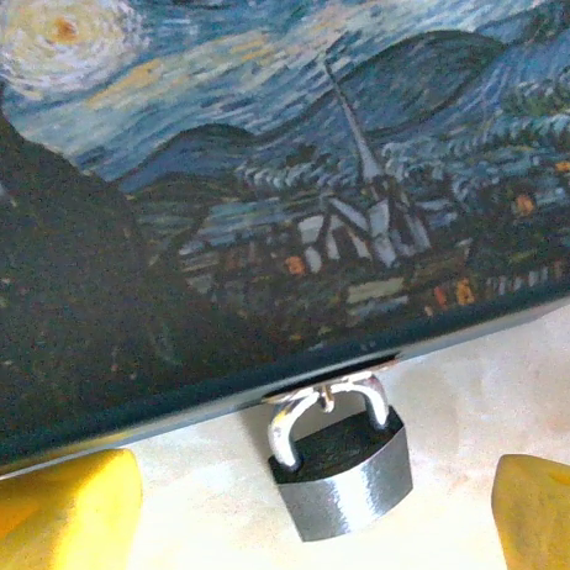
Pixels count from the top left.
**Question:** The gripper needs to line up with the padlock; what side-to-side move does that take in m?
**Answer:** 0.006 right

**Question:** What's the forward offset of the padlock from the fingertips along the tool axis in m?
**Answer:** 0.008

